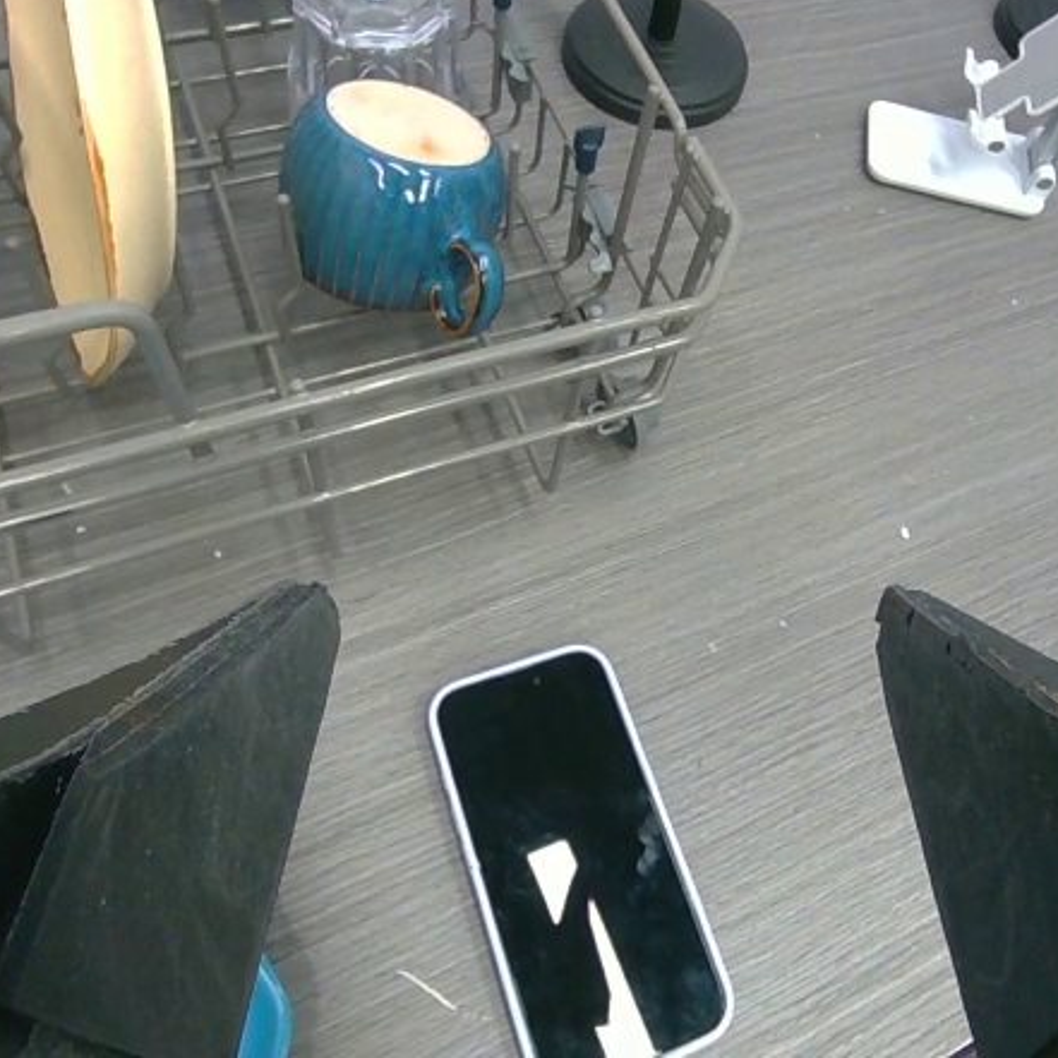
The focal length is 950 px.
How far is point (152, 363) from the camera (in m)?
0.216
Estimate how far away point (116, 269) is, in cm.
26.8
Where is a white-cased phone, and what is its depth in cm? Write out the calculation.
Position in the image: (579, 855)
Opposite edges: (477, 895), (673, 838)
Apparent size = √((673 − 477)² + (895 − 838)²) = 204 px
Real size ≈ 7.4 cm
Depth = focal length × real size ÷ apparent size = 950 × 7.4 ÷ 204 = 34.5 cm
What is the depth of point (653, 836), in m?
0.352
